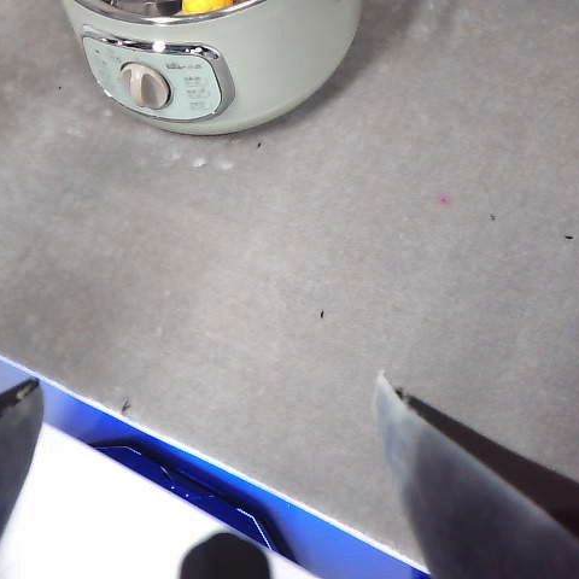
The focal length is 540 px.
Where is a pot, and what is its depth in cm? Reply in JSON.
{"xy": [221, 54], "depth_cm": 37.6}
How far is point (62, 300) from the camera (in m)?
0.45
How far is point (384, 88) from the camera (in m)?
0.47
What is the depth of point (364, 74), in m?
0.48
